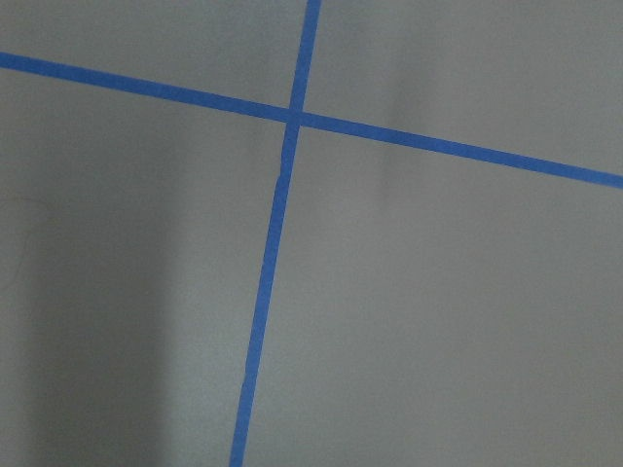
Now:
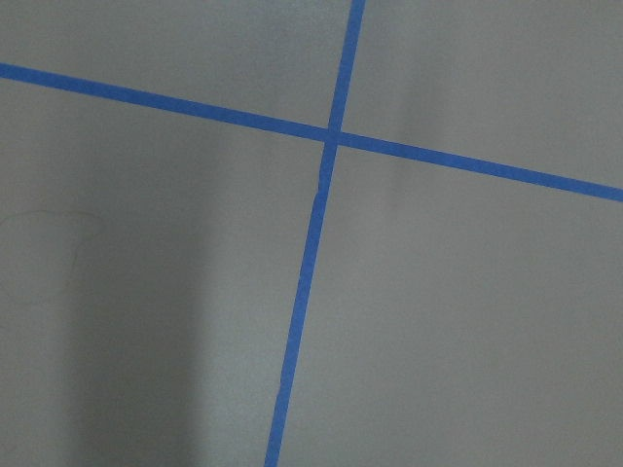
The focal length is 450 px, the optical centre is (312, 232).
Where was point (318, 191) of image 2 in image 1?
[280, 173]
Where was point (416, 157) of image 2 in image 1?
[380, 137]
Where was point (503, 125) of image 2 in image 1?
[468, 105]
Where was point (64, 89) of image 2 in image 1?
[6, 67]
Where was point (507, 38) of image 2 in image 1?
[472, 14]
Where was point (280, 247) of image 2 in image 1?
[242, 232]
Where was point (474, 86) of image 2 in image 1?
[439, 64]
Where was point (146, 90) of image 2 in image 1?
[95, 69]
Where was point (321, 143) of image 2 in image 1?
[283, 124]
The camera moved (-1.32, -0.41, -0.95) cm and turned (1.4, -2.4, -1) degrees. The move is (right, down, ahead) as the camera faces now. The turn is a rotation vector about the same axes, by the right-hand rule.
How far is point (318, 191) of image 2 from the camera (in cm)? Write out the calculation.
Same point in image 1: (280, 173)
Lens distortion: small
With the camera's turn undone = (280, 173) rotated by (-1.4, 2.4, 1) degrees = (300, 184)
Disparity in x = 300 - 318 = -18 px
Pixels from centre = 300 - 312 = -12 px
Depth = (focal length · move right - pixels from centre · move ahead) / disparity = (450 · (-1.32) - (-12) · (-0.95)) / (-18) = (-594 - 11.4) / (-18) = -605.4 / (-18) = 33.6 cm
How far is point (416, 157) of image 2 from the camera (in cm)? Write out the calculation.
Same point in image 1: (380, 137)
Lens distortion: small
With the camera's turn undone = (380, 137) rotated by (-1.4, 2.4, 1) degrees = (401, 149)
Disparity in x = 401 - 416 = -15 px
Pixels from centre = 401 - 312 = 89 px
Depth = (focal length · move right - pixels from centre · move ahead) / disparity = (450 · (-1.32) - 89 · (-0.95)) / (-15) = (-594 - (-84.55)) / (-15) = -509.45 / (-15) = 34.0 cm
